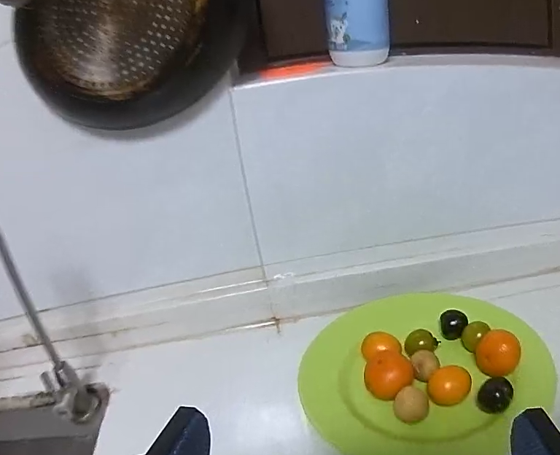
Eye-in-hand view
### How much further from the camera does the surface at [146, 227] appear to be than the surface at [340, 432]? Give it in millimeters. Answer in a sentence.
Relative to the camera, the surface at [146, 227] is deeper than the surface at [340, 432] by 142mm.

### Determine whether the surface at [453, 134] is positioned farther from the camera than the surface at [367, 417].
Yes.

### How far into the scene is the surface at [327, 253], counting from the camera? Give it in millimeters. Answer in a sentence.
The distance from the camera to the surface at [327, 253] is 469mm.

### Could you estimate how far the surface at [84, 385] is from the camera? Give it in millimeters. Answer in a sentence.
The scene depth at the surface at [84, 385] is 434mm.

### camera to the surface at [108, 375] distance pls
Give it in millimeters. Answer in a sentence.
The surface at [108, 375] appears at a camera distance of 447mm.

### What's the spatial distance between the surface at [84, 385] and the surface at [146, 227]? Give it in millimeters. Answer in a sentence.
The actual distance between the surface at [84, 385] and the surface at [146, 227] is close to 183mm.

